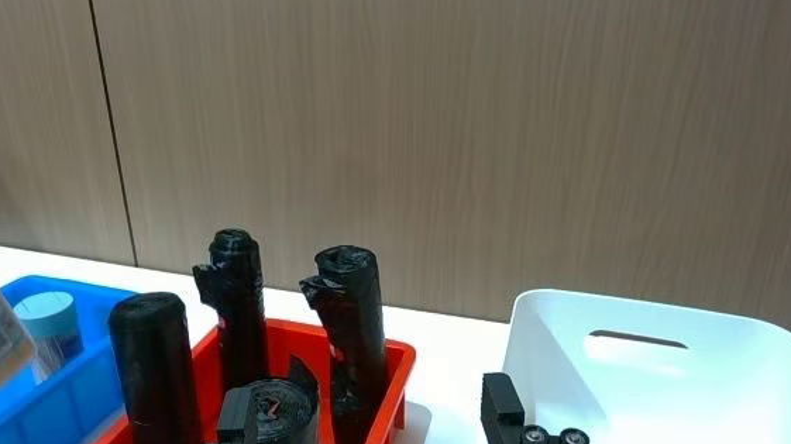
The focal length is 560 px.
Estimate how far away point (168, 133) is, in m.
0.673
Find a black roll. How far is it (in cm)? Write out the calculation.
Position in the image: (150, 334)
Edge pixels: (128, 411), (196, 401)
Size in the image = √((196 − 128)² + (411 − 401)²) = 69 px
Actual size ≈ 4.1 cm
Distance = focal length × actual size ÷ size in the image = 560 × 4.1 ÷ 69 = 33.3 cm
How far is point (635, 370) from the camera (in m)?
0.443
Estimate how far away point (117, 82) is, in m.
0.670
